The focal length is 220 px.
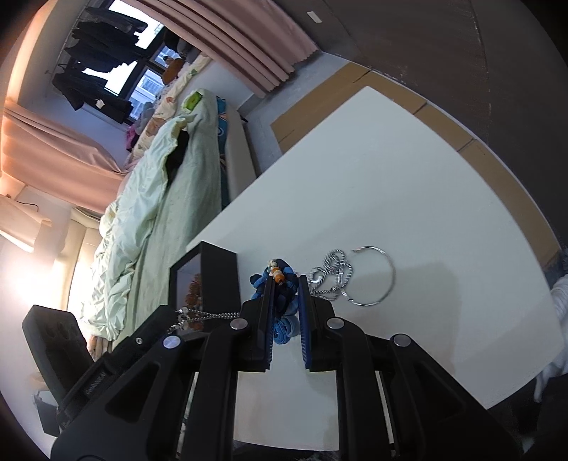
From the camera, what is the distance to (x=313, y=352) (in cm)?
6.7

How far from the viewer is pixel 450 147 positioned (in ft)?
0.486

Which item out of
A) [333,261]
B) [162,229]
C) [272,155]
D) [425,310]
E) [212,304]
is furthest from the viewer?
[272,155]

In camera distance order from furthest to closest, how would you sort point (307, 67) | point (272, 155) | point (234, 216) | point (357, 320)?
point (307, 67) → point (272, 155) → point (234, 216) → point (357, 320)

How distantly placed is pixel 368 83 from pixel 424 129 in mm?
964

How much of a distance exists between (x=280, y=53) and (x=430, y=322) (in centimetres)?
167.7

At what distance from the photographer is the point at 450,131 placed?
1.757 feet

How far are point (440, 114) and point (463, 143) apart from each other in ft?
0.529

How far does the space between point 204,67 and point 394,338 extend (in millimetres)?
1777

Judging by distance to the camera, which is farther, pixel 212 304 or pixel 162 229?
pixel 162 229

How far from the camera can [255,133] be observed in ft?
4.574

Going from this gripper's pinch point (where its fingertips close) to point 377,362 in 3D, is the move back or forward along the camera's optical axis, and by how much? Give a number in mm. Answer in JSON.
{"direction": "back", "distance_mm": 67}

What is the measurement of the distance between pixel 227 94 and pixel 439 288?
5.870 ft

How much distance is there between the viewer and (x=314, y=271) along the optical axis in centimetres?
21.3

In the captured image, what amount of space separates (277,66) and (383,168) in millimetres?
1502

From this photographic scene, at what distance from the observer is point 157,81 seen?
1782 mm

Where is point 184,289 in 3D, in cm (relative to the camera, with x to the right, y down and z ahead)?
(-16.0, 9.9, 31.0)

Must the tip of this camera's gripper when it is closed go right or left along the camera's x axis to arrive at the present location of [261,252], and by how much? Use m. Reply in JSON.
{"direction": "left", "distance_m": 0.030}

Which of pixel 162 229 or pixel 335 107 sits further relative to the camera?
pixel 335 107

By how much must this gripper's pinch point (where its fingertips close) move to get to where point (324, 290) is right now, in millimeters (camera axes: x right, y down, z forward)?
(36, 23, 68)

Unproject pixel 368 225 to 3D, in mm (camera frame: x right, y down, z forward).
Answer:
(76, -2, 189)

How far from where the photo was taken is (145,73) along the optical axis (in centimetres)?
164.6

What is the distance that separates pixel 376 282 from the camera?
167 mm

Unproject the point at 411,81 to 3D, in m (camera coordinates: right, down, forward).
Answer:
(0.512, -0.589, 0.623)

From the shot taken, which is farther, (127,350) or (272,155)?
(272,155)

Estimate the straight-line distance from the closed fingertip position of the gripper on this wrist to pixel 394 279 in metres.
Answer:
0.092

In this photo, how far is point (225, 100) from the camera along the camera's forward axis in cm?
135.1
